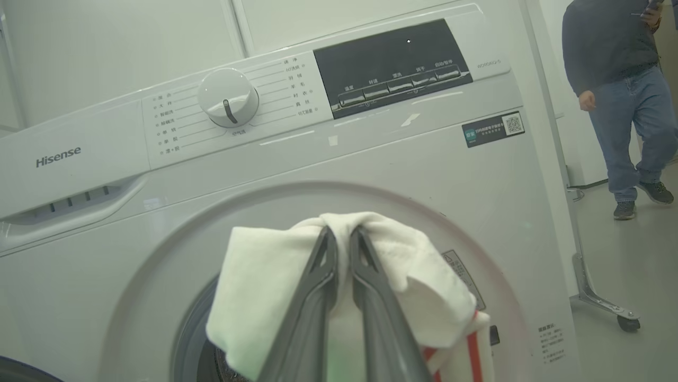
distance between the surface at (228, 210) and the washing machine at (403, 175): 6.6 inches.
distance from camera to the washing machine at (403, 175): 9.7 inches.
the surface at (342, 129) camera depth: 9.2 inches.
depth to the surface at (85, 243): 9.1 inches.
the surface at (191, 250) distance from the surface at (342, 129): 7.2 inches.
